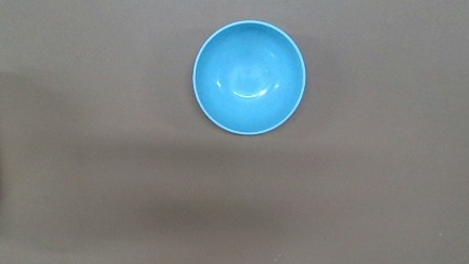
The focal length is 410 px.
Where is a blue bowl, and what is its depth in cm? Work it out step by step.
Pixel: (250, 78)
Endpoints: (249, 20), (249, 134)
Size in the image = 134 - 20 = 114 px
Physical size ~ 13.7 cm
Distance = focal length * physical size / size in the image = 410 * 13.7 / 114 = 49.3 cm
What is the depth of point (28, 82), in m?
0.55
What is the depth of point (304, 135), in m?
0.56
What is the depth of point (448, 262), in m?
0.61
